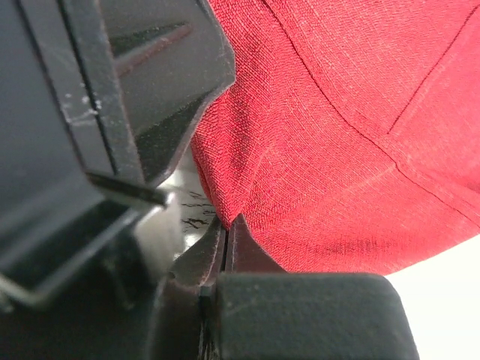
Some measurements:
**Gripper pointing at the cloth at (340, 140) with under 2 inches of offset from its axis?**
No.

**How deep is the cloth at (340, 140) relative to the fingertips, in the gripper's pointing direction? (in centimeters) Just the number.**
3.9

